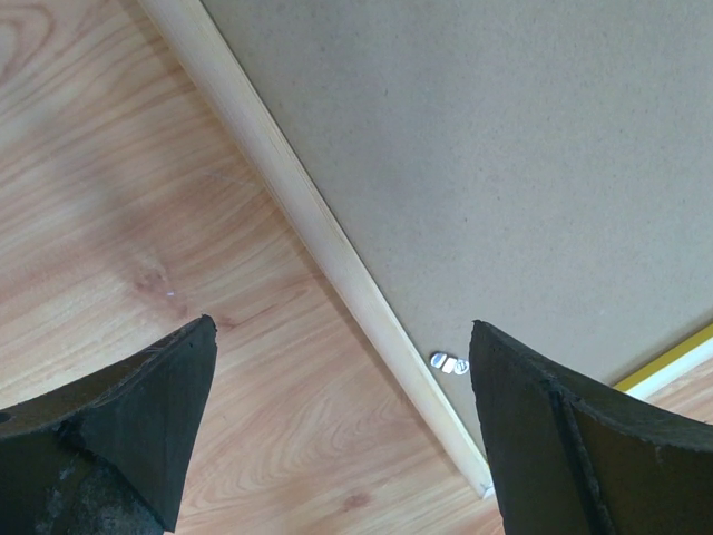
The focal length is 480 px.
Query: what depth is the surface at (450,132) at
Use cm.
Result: 19.7 cm
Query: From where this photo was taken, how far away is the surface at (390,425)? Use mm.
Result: 258 mm
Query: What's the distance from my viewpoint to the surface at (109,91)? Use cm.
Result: 16.0 cm
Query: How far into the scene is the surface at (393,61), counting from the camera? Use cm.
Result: 17.7 cm
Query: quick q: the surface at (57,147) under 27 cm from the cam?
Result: Yes
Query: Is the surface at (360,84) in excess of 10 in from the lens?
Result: No
